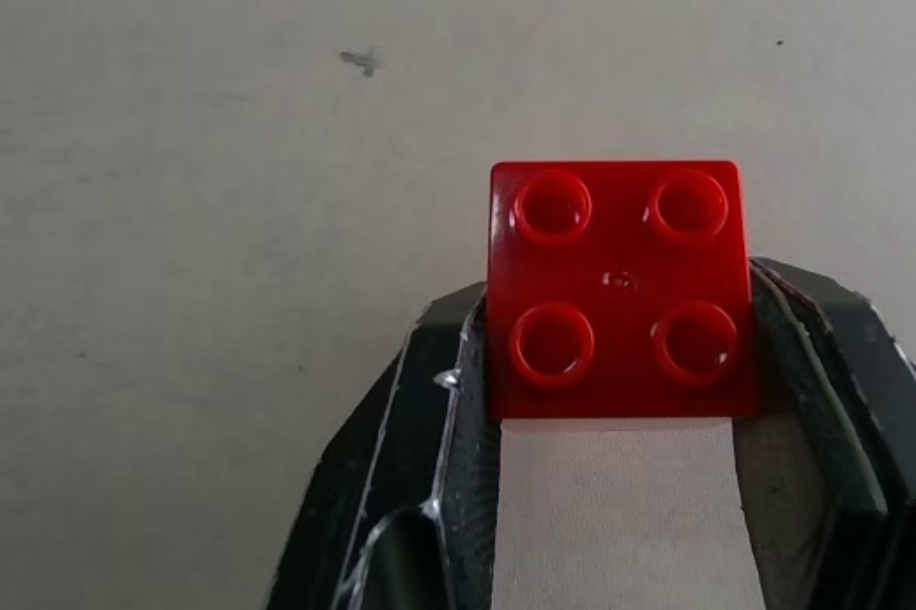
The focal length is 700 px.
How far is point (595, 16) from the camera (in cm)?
15.8
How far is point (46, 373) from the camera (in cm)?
11.6
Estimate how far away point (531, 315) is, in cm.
7.9
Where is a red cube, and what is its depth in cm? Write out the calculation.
Pixel: (618, 292)
Endpoints: (490, 289), (750, 289)
Span in the image = 750 - 490 = 260 px
Physical span: about 3.1 cm
Distance = focal length * physical span / span in the image = 700 * 3.1 / 260 = 8.3 cm
